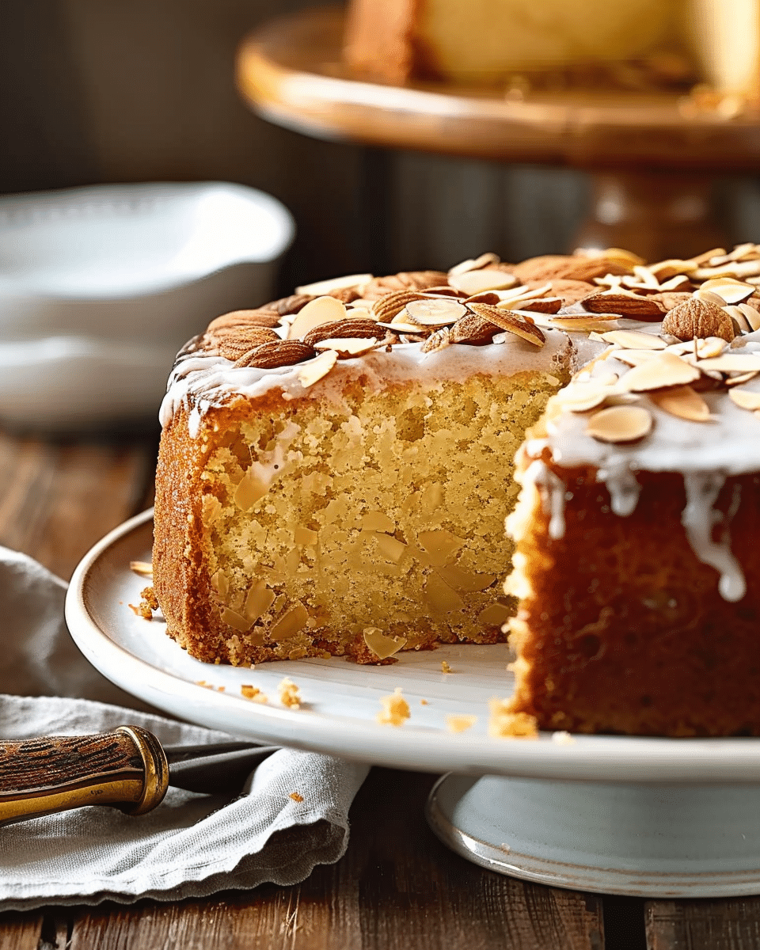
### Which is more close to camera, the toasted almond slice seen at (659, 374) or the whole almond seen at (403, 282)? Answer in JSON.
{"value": "toasted almond slice"}

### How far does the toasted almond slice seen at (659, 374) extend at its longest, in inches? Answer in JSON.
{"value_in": 0.7}

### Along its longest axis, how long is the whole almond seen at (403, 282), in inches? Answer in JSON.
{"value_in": 1.0}

